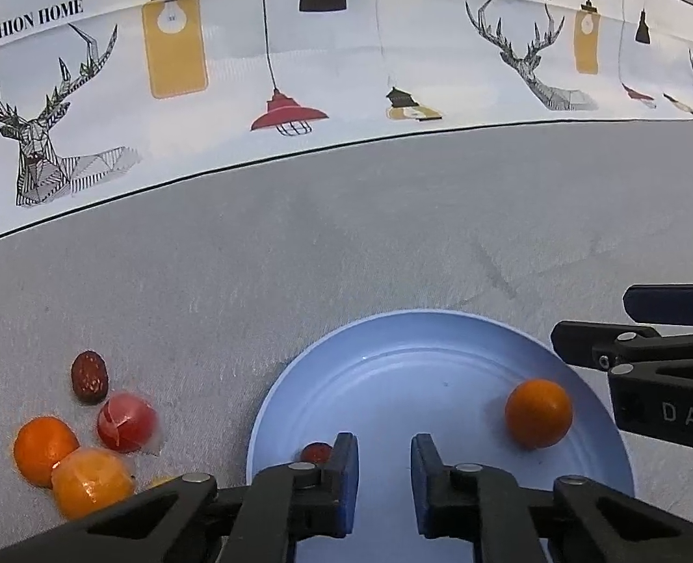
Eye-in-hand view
The range from the camera to pixel x=400, y=295 is 0.324m.
The range from the camera to pixel x=589, y=127 is 0.568m.
The range from the camera to pixel x=687, y=172 is 0.535m.
